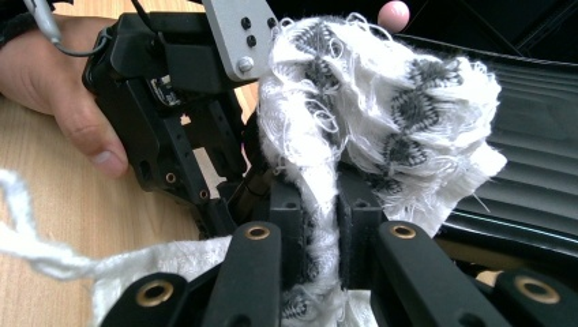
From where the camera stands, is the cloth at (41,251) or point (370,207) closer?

It's point (370,207).

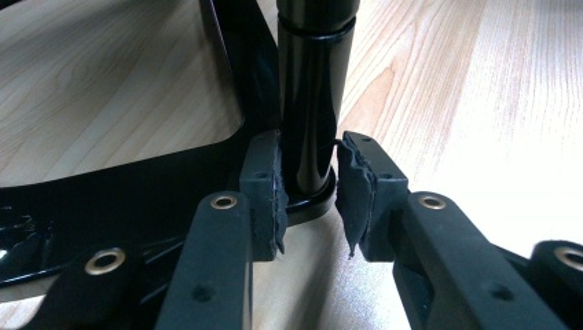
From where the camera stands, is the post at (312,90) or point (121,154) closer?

It's the post at (312,90).

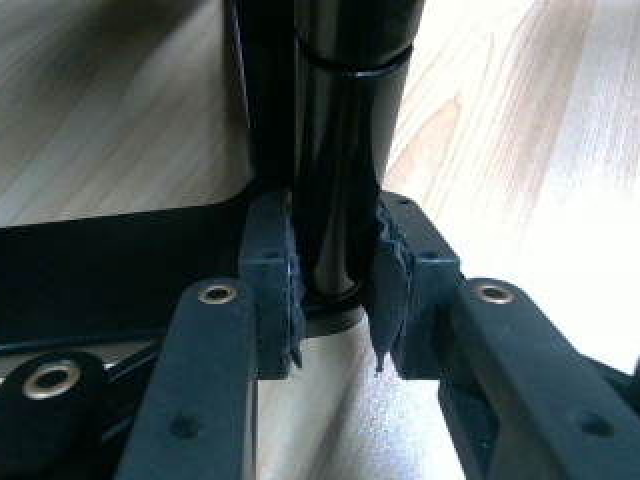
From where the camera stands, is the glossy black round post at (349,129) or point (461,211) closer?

It's the glossy black round post at (349,129).

